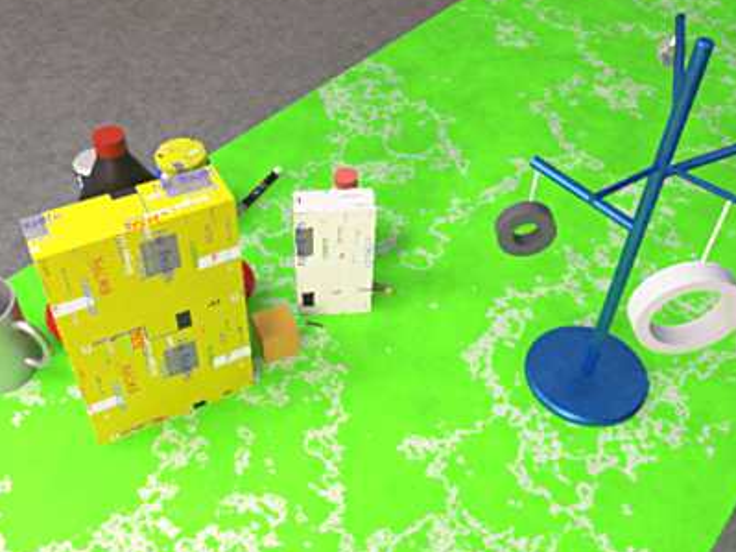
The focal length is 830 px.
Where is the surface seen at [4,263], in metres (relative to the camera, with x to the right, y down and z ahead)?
(-0.913, -0.032, 2.072)

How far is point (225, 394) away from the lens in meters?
0.949

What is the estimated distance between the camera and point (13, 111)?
8.279ft

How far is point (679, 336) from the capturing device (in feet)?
2.611

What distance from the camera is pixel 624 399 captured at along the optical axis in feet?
3.125

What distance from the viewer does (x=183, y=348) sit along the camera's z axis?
86.1 centimetres

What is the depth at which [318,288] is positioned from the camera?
101.1cm

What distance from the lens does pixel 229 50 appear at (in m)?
2.813

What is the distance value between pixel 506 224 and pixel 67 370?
53.6 cm

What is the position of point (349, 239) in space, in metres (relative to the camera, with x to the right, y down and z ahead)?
(-0.022, -0.043, 0.957)

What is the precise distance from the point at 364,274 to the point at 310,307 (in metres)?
0.085

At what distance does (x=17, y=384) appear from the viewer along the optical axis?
3.103 ft

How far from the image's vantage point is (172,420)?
0.928 meters

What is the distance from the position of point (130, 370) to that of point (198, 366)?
7.7 cm

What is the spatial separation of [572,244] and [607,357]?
21.2 centimetres

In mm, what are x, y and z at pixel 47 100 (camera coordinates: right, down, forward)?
(-1003, -547, 2571)
